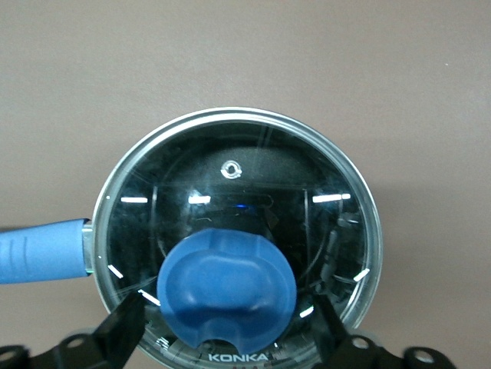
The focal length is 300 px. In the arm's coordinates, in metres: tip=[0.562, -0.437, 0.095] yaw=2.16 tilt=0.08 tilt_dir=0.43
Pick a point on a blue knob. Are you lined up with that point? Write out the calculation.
Blue knob: at (227, 288)
Going straight down, the gripper lands at: (229, 300)
Error right in the image ≈ 0.003 m
Error up in the image ≈ 0.024 m
Image right, in the arm's axes = (cos(yaw), sin(yaw)) = (cos(2.16), sin(2.16)) = (-0.556, 0.831)
Image up, in the arm's axes = (-sin(yaw), cos(yaw)) = (-0.831, -0.556)
Move = error right · image right + error up · image up = 0.003 · (-0.556, 0.831) + 0.024 · (-0.831, -0.556) = (-0.022, -0.011) m
Target = tip + move = (0.562, -0.437) + (-0.022, -0.011) = (0.540, -0.448) m
Distance to move = √((-0.022)² + (-0.011)²) = 0.025 m
Lined up (within 0.02 m)? 0.025 ≥ 0.02, so no
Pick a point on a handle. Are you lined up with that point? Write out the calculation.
Handle: at (41, 253)
Going straight down, the gripper lands at: (229, 300)
Error right in the image ≈ -0.123 m
Error up in the image ≈ 0.017 m
Image right, in the arm's axes = (cos(yaw), sin(yaw)) = (cos(2.16), sin(2.16)) = (-0.556, 0.831)
Image up, in the arm's axes = (-sin(yaw), cos(yaw)) = (-0.831, -0.556)
Move = error right · image right + error up · image up = -0.123 · (-0.556, 0.831) + 0.017 · (-0.831, -0.556) = (0.054, -0.112) m
Target = tip + move = (0.562, -0.437) + (0.054, -0.112) = (0.616, -0.549) m
Distance to move = √(0.054² + (-0.112)²) = 0.124 m
Lined up (within 0.02 m)? 0.124 ≥ 0.02, so no
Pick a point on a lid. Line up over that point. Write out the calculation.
Lid: at (239, 169)
Going straight down, the gripper lands at: (229, 300)
Error right in the image ≈ 0.007 m
Error up in the image ≈ 0.071 m
Image right, in the arm's axes = (cos(yaw), sin(yaw)) = (cos(2.16), sin(2.16)) = (-0.556, 0.831)
Image up, in the arm's axes = (-sin(yaw), cos(yaw)) = (-0.831, -0.556)
Move = error right · image right + error up · image up = 0.007 · (-0.556, 0.831) + 0.071 · (-0.831, -0.556) = (-0.063, -0.034) m
Target = tip + move = (0.562, -0.437) + (-0.063, -0.034) = (0.499, -0.471) m
Distance to move = √((-0.063)² + (-0.034)²) = 0.072 m
Lined up to begin with (within 0.02 m)? 0.072 ≥ 0.02, so no
